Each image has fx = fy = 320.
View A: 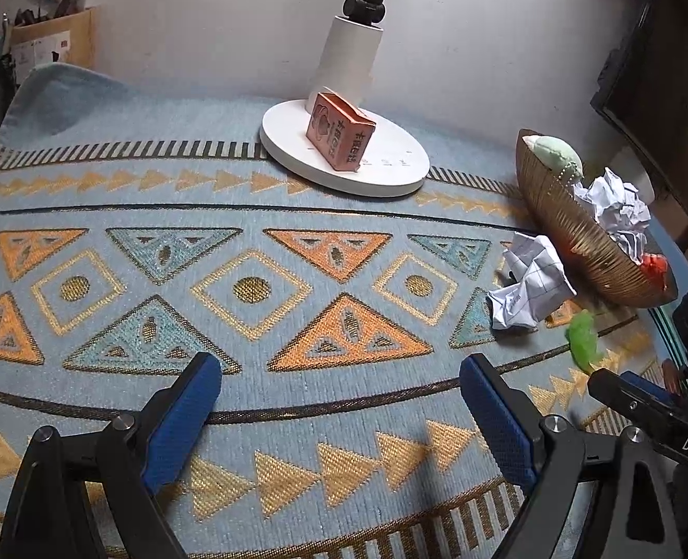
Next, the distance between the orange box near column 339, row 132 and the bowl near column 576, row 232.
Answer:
It comes to 20.6cm.
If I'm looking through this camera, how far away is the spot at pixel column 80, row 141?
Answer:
It's 19.1cm away.
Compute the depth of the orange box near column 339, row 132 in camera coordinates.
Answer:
About 20.5cm.
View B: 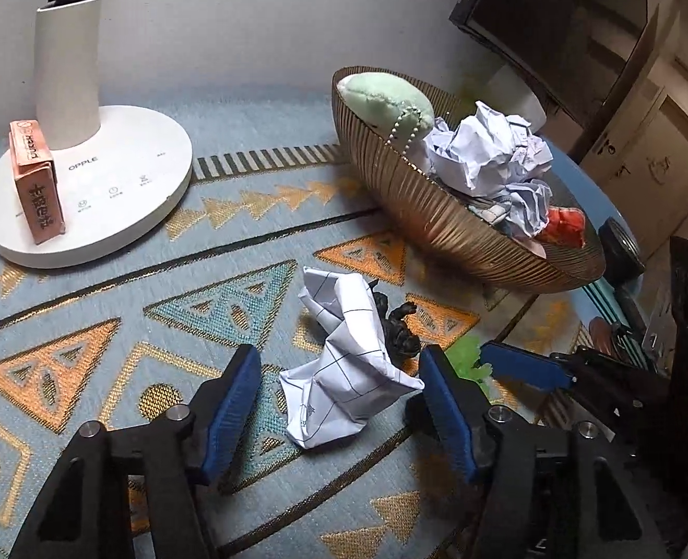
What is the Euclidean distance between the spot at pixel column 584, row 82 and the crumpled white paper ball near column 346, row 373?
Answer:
Roughly 80.1cm.
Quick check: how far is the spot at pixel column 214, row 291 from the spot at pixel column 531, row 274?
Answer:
Straight line: 16.4cm.
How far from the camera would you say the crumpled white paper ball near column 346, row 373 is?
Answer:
It's about 9.9cm away.
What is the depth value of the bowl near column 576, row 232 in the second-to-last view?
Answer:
Roughly 21.2cm from the viewpoint.
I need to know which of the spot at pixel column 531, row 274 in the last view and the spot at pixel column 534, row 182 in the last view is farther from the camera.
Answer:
The farther one is the spot at pixel column 534, row 182 in the last view.
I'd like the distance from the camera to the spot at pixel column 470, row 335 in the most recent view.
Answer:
Close to 19.3cm.
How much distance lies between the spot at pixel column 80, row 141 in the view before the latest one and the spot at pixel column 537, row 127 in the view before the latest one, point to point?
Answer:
Estimated: 60.0cm.
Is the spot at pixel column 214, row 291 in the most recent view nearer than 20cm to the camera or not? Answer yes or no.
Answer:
yes
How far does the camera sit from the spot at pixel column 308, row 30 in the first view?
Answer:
It's 25.7cm away.
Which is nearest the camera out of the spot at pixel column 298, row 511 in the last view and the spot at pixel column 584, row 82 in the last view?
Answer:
The spot at pixel column 298, row 511 in the last view sits closer.
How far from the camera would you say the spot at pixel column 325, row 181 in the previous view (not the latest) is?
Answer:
Estimated at 22.2cm.
